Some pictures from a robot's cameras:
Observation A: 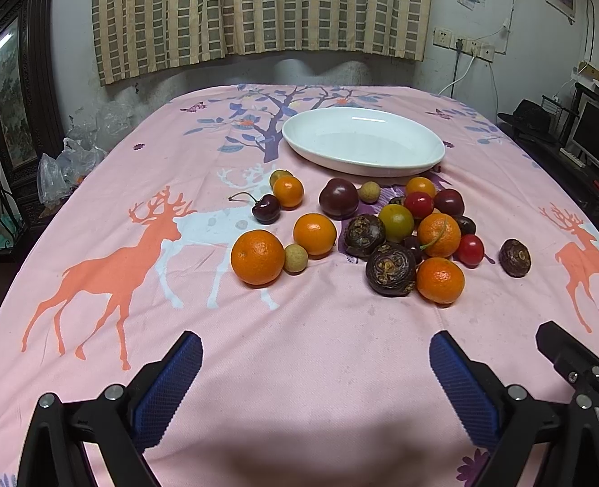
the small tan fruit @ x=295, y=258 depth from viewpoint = 23.7 cm
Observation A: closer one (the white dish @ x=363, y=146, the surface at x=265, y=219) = The surface at x=265, y=219
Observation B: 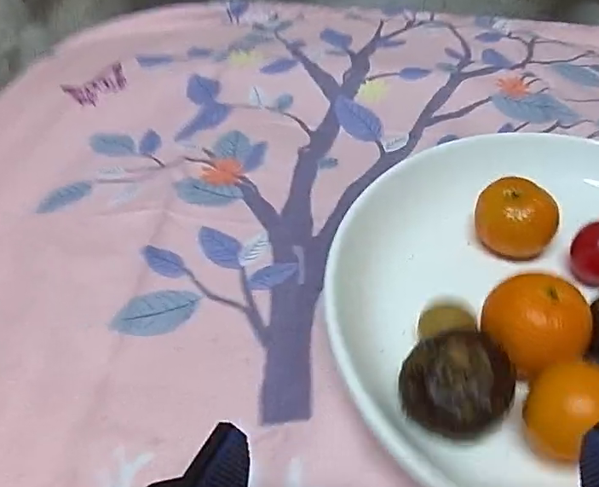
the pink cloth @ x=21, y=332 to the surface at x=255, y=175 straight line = 16.7 cm
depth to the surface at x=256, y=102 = 39.0 cm
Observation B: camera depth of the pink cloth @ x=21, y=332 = 24.2 cm
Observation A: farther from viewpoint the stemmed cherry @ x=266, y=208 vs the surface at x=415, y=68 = The surface at x=415, y=68
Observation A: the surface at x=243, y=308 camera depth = 21.7 cm
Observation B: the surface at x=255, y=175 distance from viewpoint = 32.5 cm
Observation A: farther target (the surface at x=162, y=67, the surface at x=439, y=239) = The surface at x=162, y=67
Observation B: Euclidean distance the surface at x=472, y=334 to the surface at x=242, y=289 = 12.0 cm
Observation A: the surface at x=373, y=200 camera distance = 30.9 cm
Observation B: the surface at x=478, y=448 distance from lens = 17.5 cm
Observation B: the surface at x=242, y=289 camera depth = 25.8 cm
